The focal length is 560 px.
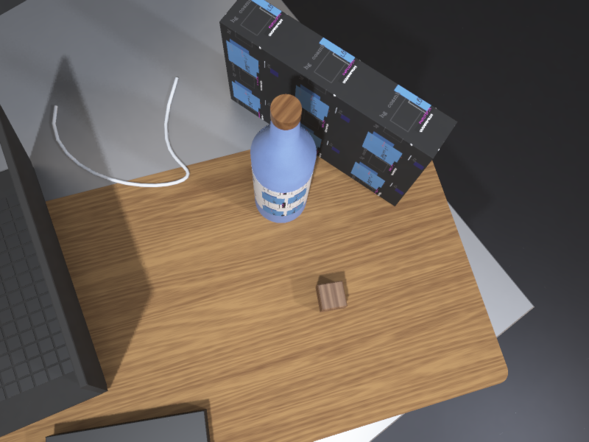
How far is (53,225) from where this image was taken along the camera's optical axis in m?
0.80

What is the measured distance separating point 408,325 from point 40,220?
0.50 metres

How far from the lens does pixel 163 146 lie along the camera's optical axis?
0.84m

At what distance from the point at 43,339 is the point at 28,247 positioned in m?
0.13

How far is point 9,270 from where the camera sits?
0.77 metres

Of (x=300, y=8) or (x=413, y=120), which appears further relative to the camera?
(x=300, y=8)

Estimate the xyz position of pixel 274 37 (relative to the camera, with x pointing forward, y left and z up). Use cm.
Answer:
(66.3, 2.4, 21.5)

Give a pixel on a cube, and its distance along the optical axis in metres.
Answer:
(331,296), 0.761 metres

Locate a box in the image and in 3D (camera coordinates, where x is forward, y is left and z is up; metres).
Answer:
[332, 99], at (0.659, -0.044, 0.142)

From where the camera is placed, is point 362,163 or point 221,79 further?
point 221,79

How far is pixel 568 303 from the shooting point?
151.8 centimetres

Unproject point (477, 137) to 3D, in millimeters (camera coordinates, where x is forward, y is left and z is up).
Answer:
(1624, -527, 241)

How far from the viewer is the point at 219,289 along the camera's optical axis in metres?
0.79

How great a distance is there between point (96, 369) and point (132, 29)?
520 mm

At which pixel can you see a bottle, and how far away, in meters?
(283, 162), 0.610 meters

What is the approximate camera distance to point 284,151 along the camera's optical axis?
597 millimetres

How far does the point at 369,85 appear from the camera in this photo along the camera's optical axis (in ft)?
2.14

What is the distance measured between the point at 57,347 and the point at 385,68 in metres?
1.25

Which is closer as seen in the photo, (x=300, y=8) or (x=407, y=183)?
(x=407, y=183)

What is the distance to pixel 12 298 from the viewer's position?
76.5 centimetres
